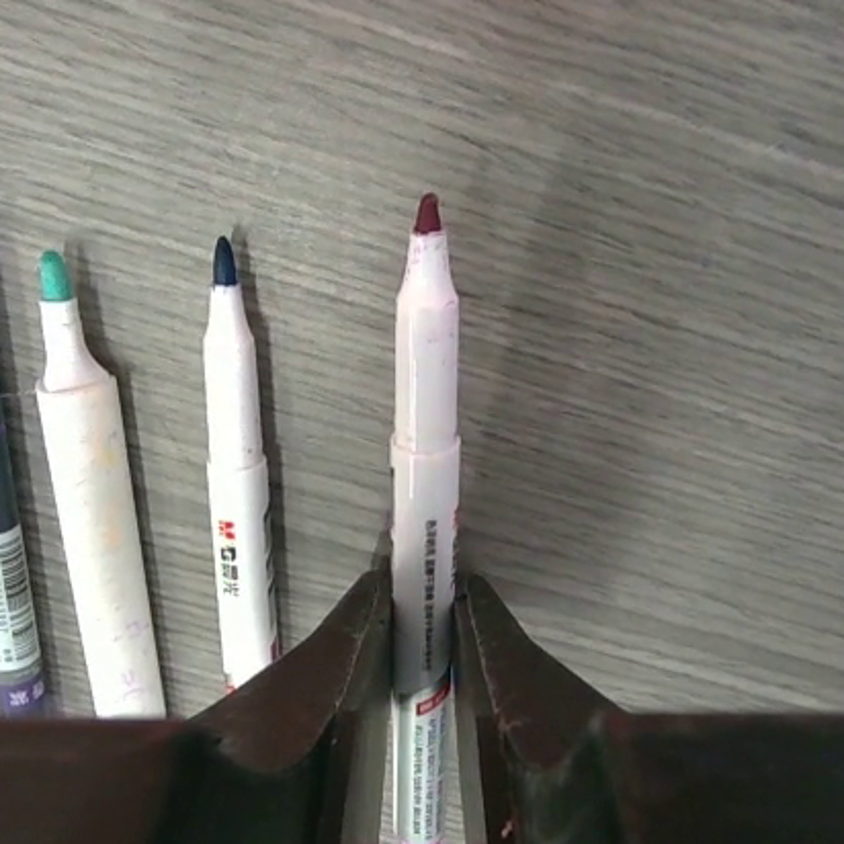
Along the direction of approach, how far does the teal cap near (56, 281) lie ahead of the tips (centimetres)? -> About 2.1 cm along the axis.
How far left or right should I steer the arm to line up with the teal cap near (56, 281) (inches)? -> 2.2 in left to line up with the teal cap near (56, 281).
